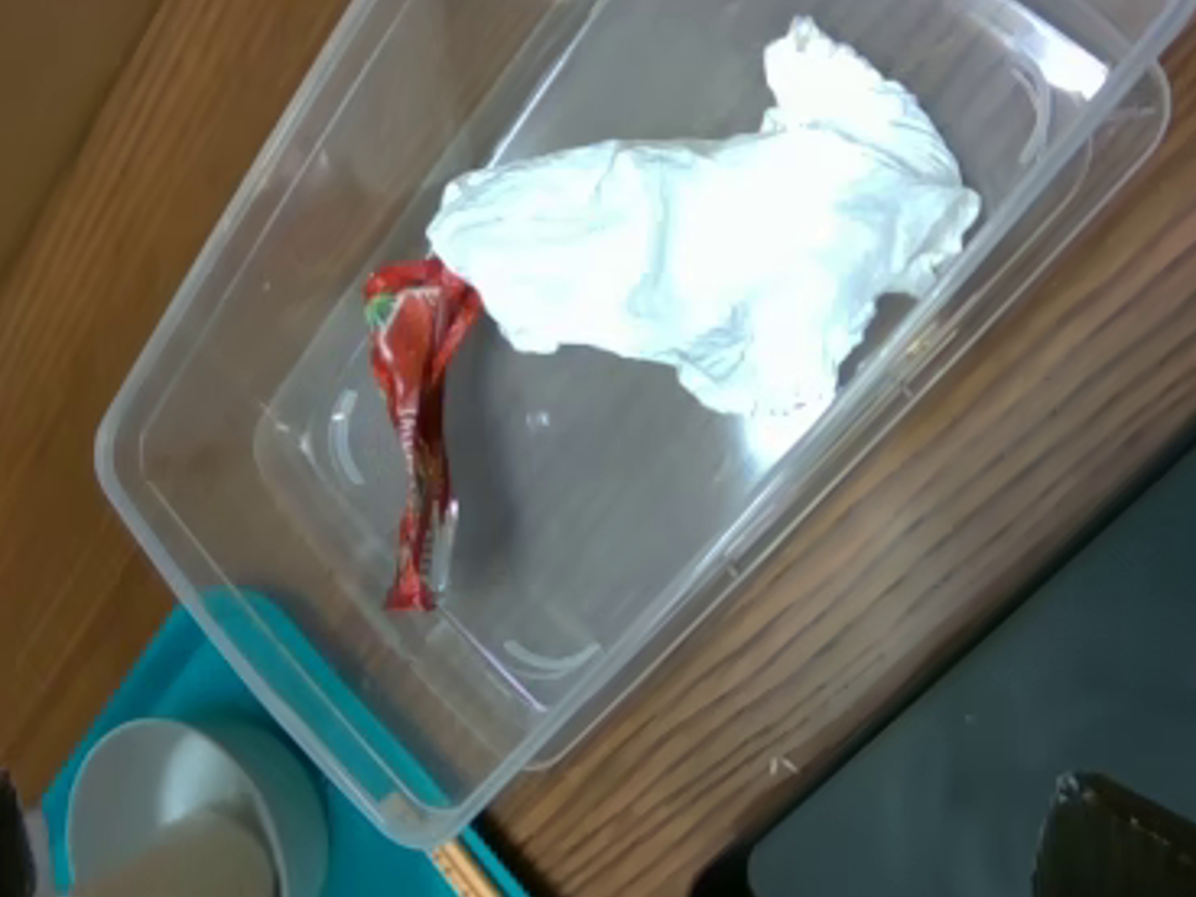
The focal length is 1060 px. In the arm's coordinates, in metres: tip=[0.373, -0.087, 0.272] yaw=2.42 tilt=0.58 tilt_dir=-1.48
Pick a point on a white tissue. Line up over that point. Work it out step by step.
White tissue: pixel (706, 258)
Where the gripper would land: (895, 511)
Error right in the picture ≈ -0.054 m
Error up in the picture ≈ 0.081 m
Picture right, in the arm's axes = (cos(yaw), sin(yaw)) = (cos(2.42), sin(2.42)) = (-0.751, 0.661)
Picture up, in the arm's axes = (-sin(yaw), cos(yaw)) = (-0.661, -0.751)
Move = error right * picture right + error up * picture up = -0.054 * (-0.751, 0.661) + 0.081 * (-0.661, -0.751) = (-0.013, -0.097) m
New position = tip + move = (0.373, -0.087) + (-0.013, -0.097) = (0.360, -0.184) m
Distance to move = sqrt((-0.013)^2 + (-0.097)^2) = 0.098 m
Lined up to begin with (within 0.02 m)? 0.098 >= 0.02, so no
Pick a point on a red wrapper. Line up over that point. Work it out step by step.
Red wrapper: pixel (417, 297)
Where the gripper would land: (895, 511)
Error right in the picture ≈ -0.170 m
Error up in the picture ≈ 0.075 m
Picture right, in the arm's axes = (cos(yaw), sin(yaw)) = (cos(2.42), sin(2.42)) = (-0.751, 0.661)
Picture up, in the arm's axes = (-sin(yaw), cos(yaw)) = (-0.661, -0.751)
Move = error right * picture right + error up * picture up = -0.170 * (-0.751, 0.661) + 0.075 * (-0.661, -0.751) = (0.078, -0.169) m
New position = tip + move = (0.373, -0.087) + (0.078, -0.169) = (0.451, -0.256) m
Distance to move = sqrt(0.078^2 + (-0.169)^2) = 0.186 m
Lined up to begin with (within 0.02 m)? 0.186 >= 0.02, so no
